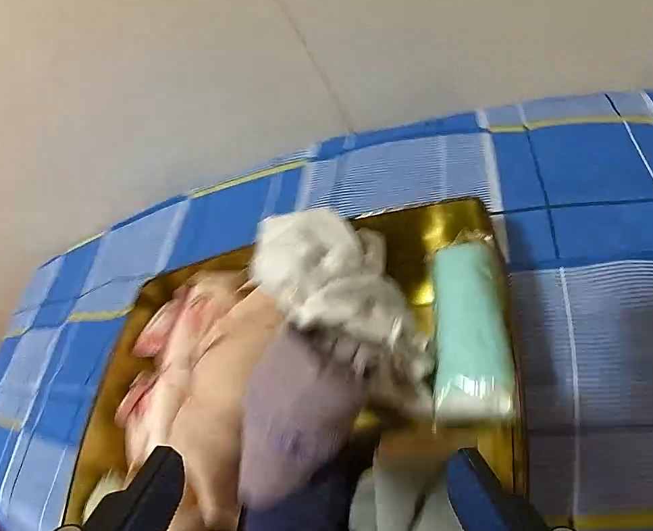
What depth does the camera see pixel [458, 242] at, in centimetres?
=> 23.4 centimetres
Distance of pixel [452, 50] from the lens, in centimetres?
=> 33.7 centimetres
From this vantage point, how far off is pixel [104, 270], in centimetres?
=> 53.0 centimetres
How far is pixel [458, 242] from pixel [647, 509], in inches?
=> 7.2 inches
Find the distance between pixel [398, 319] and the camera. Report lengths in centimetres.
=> 19.8 centimetres
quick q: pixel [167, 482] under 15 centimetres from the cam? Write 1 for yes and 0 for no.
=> 1
